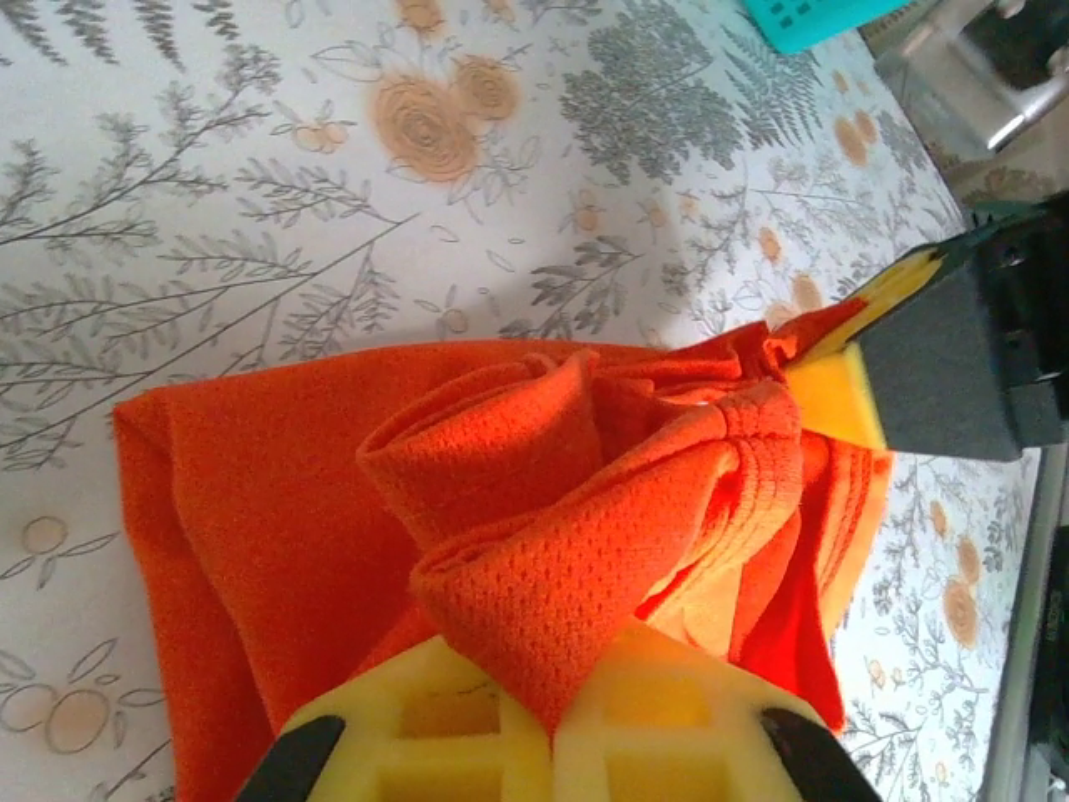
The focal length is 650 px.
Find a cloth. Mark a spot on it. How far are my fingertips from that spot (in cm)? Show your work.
Where the fingertips would meet: at (552, 640), depth ≈ 9.4 cm
Cloth: at (510, 497), depth ≈ 8.0 cm
Ahead = object depth - fingertip depth = 8.0 - 9.4 = -1.4 cm
Right of the fingertips ≈ -0.5 cm
Down from the fingertips ≈ -2.3 cm
Distance = √(ahead² + right² + down²) = √((-1.4)² + (-0.5)² + (-2.3)²) = 2.7 cm
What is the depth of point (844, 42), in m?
0.520
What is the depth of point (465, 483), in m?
0.078
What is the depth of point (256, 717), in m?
0.154
